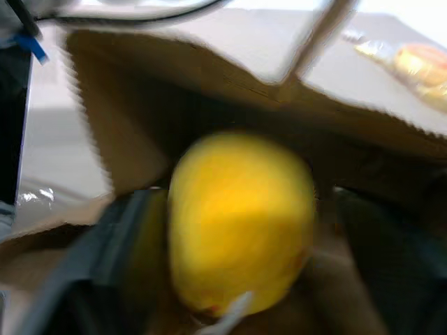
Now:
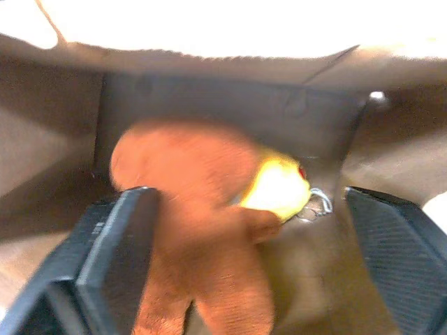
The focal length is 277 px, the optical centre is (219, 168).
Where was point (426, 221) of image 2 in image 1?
on the gripper
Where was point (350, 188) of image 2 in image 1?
on the gripper
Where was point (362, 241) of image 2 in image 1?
on the gripper
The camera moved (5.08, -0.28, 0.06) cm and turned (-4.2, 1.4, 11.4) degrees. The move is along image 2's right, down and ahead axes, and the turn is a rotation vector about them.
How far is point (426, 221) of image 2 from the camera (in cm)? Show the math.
Match in image 1: it moves with the camera, so can't triangulate
Estimated depth ≈ 7.2 cm
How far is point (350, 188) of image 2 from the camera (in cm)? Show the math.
Match in image 1: it moves with the camera, so can't triangulate
Estimated depth ≈ 10.3 cm
